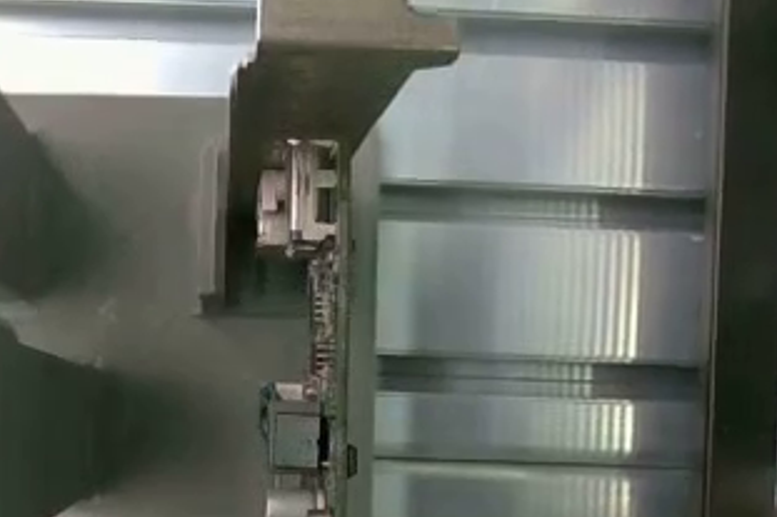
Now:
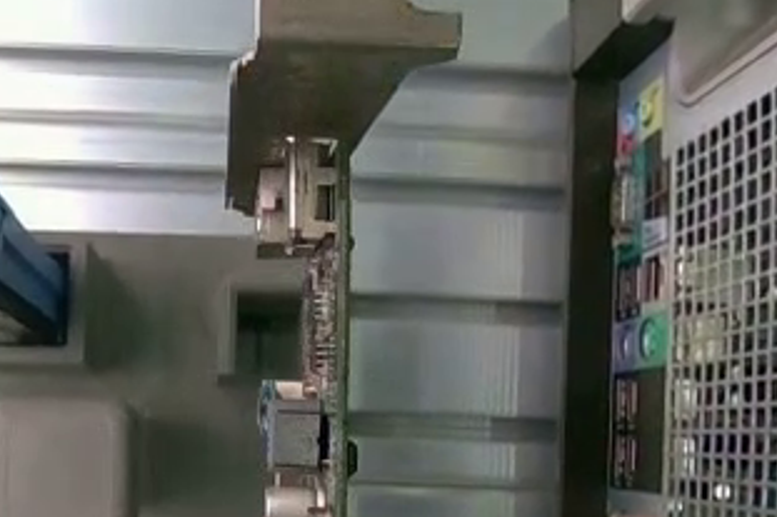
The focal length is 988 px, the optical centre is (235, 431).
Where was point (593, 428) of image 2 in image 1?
[754, 379]
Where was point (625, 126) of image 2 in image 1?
out of view
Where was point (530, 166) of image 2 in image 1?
out of view
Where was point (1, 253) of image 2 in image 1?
out of view
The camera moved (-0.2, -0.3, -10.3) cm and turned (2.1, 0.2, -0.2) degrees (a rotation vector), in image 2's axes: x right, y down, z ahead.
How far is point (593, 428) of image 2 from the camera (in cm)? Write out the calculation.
Same point in image 1: (754, 379)
Lens distortion: small
With the camera's turn undone = (754, 379) rotated by (-2.1, -0.2, 0.2) degrees = (749, 417)
Disparity in x = 749 − 593 = 156 px
Pixels from centre = 749 − 235 = 514 px
Depth = (focal length × move right − pixels from centre × move ahead) / disparity = (988 × (-0.2) − 514 × (-10.3)) / 156 = (-197.6 − (-5294.2)) / 156 = 5096.6 / 156 = 32.7 cm
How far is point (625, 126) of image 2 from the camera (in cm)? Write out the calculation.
Same point in image 1: out of view, so can't triangulate
Depth ≈ 31.0 cm
